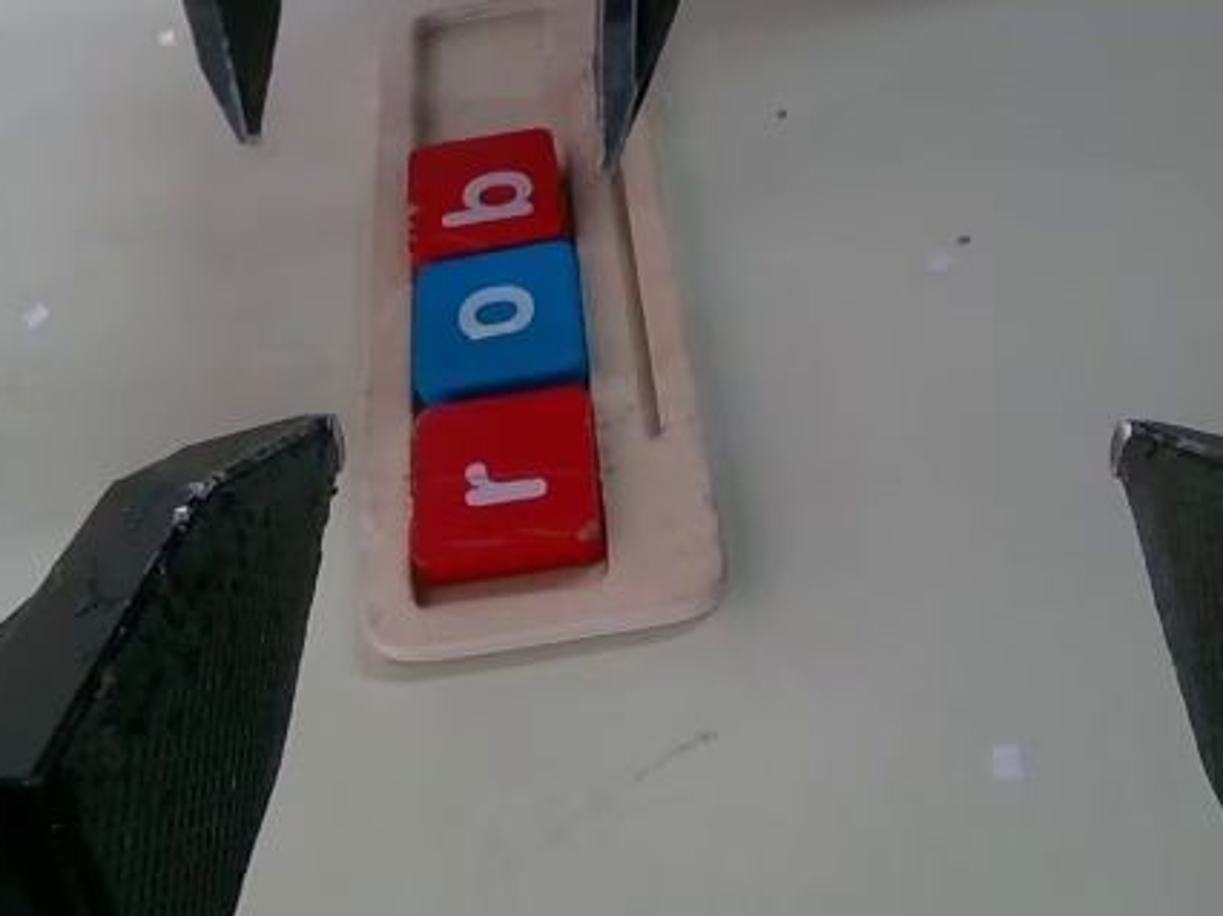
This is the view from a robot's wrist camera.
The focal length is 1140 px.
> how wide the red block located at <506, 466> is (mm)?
30
